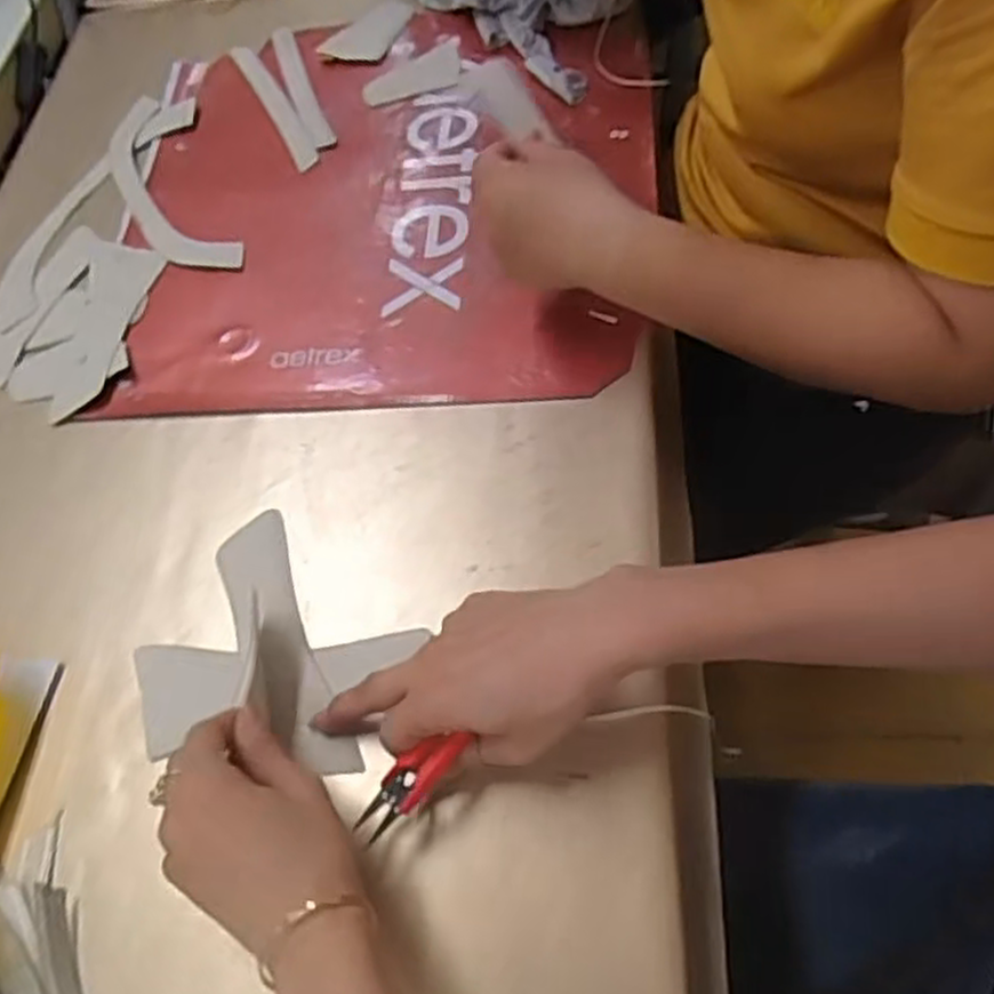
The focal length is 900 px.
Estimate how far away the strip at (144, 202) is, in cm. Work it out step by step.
Edge pixels: (138, 100), (239, 269)
True size ≈ 15.4 cm
Apparent size = √((239 − 138)² + (269 − 100)²) = 197 px
Depth = focal length × true size / apparent size = 900 × 15.4 / 197 = 70.4 cm
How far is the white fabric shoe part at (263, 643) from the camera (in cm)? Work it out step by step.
Edge pixels: (148, 755), (430, 635)
True size ≈ 16.2 cm
Apparent size = √((430 − 148)² + (755 − 635)²) = 306 px
Depth = focal length × true size / apparent size = 900 × 16.2 / 306 = 47.6 cm
